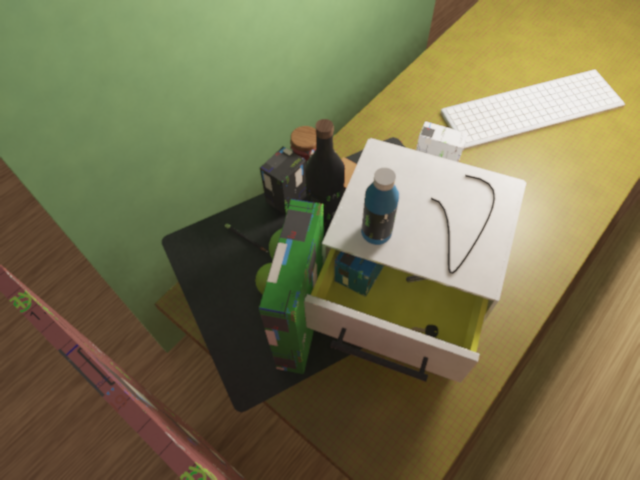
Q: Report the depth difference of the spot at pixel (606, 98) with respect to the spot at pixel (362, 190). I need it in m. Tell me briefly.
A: 0.41 m more distance.
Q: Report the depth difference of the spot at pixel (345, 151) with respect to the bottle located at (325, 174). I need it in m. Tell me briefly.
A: 0.29 m more distance.
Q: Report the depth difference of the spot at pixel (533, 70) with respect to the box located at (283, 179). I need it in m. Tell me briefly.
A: 0.32 m more distance.
